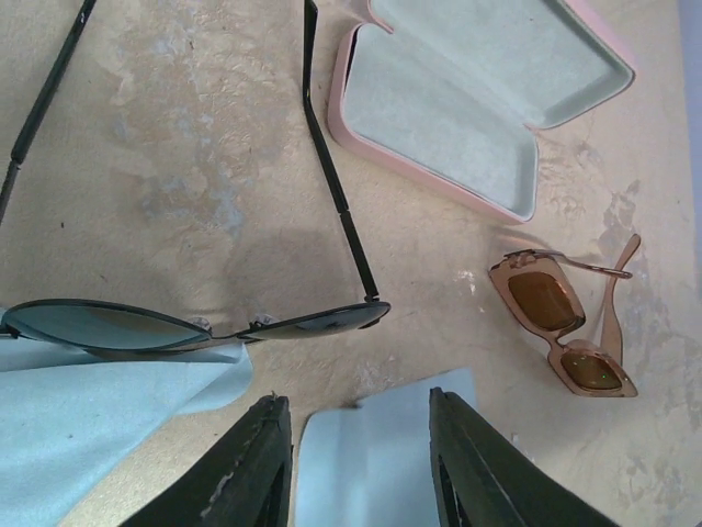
- Would you say the spot at <533, 126> or the spot at <316, 475> is farther from the camera?
[A] the spot at <533, 126>
[B] the spot at <316, 475>
- [A]
- distance the spot at <13, 304> and the spot at <316, 475>
[A] 5.6 in
[B] 9.9 in
- [A]
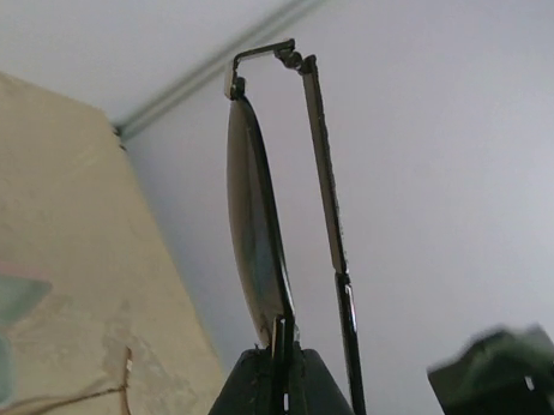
- Would you say the spot at <309, 284> or the spot at <11, 413> is farther from the camera?
[A] the spot at <309, 284>
[B] the spot at <11, 413>
- [A]
- distance the spot at <309, 284> and the spot at <11, 413>
[A] 18.8 in
[B] 9.3 in
- [A]
